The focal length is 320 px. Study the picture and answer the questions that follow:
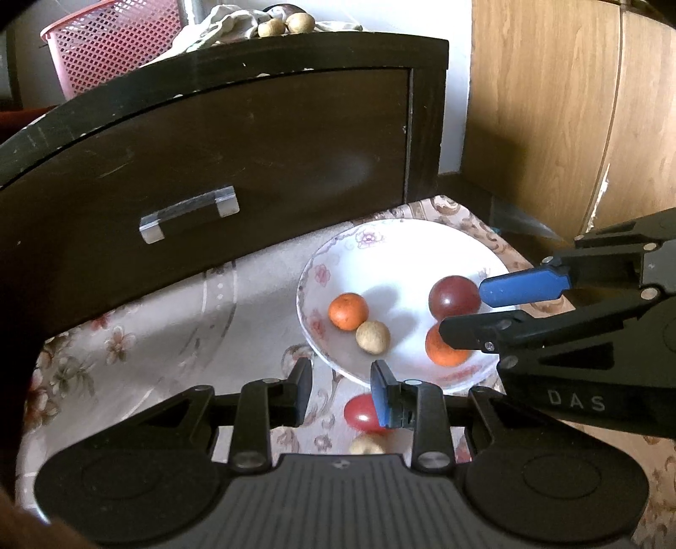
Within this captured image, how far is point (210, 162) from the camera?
22.2 cm

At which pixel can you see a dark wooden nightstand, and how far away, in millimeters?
[254,139], 226 millimeters

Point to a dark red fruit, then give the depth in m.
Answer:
[454,296], 0.212 m

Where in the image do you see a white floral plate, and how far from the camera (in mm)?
(380, 254), 287 mm

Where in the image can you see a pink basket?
(110, 42)

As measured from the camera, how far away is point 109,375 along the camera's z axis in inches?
8.66

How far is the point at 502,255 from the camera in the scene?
295 mm

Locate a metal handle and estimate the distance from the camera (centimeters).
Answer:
(190, 213), 22.6 centimeters

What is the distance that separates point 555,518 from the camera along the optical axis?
0.113 ft

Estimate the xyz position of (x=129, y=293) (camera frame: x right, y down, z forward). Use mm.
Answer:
(-205, 1, 258)

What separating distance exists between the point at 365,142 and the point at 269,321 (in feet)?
0.60

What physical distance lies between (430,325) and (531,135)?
0.61 meters

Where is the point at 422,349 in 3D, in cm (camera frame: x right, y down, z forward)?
(6.1, 4.2, 22.5)

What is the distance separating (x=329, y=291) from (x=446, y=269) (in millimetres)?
108

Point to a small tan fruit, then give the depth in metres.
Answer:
(373, 337), 0.213 metres

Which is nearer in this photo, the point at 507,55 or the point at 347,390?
the point at 347,390

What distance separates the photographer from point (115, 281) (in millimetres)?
242

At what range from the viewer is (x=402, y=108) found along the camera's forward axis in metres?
0.26

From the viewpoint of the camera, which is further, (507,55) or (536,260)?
(536,260)

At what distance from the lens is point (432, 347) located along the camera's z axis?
203 mm

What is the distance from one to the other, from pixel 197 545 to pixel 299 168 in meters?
0.27

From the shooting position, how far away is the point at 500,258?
29.2 cm

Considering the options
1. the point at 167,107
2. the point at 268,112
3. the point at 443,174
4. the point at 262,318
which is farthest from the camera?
the point at 443,174
